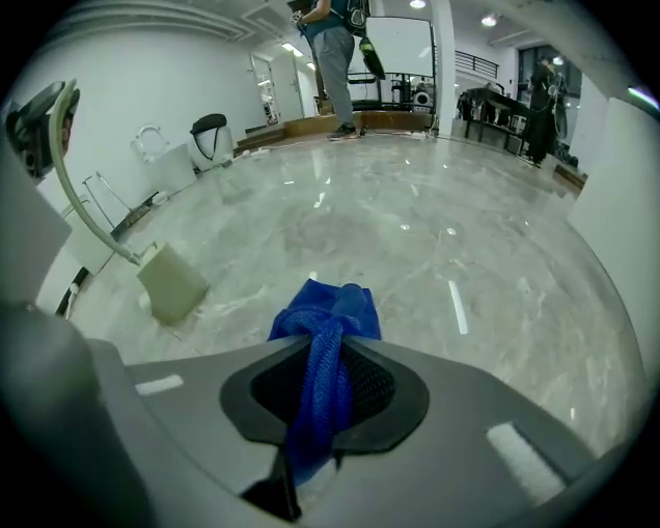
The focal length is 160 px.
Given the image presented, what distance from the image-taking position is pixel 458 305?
167 mm

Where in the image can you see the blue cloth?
(330,308)

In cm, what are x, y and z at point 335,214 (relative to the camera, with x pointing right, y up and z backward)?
(1.3, 10.9, -33.2)

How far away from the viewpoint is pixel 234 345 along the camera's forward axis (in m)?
0.171

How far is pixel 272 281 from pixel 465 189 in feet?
1.898

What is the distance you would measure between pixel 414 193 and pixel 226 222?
1.721 ft

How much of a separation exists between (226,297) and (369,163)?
66.1 centimetres

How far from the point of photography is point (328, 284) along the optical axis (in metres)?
0.216

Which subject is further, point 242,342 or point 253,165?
point 253,165

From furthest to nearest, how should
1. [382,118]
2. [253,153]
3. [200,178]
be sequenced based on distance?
[382,118] > [253,153] > [200,178]

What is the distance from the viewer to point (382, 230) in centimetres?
27.7

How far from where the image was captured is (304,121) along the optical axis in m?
1.983

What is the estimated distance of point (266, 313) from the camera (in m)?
0.198

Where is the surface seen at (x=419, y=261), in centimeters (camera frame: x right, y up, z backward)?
(13.7, 0.2, -22.0)

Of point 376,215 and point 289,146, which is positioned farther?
point 289,146

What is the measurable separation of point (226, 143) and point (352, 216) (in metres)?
2.145

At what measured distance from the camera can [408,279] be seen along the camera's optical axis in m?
0.205

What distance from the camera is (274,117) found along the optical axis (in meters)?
3.041
